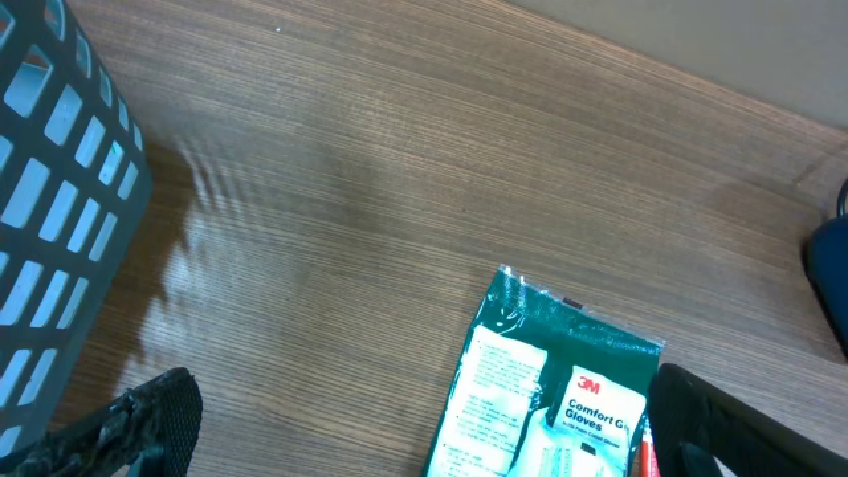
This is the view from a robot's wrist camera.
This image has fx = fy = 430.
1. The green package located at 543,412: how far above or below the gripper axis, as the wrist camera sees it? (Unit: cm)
down by 15.4 cm
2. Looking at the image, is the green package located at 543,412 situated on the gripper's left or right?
right
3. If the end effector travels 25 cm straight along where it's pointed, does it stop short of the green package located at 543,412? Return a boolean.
false
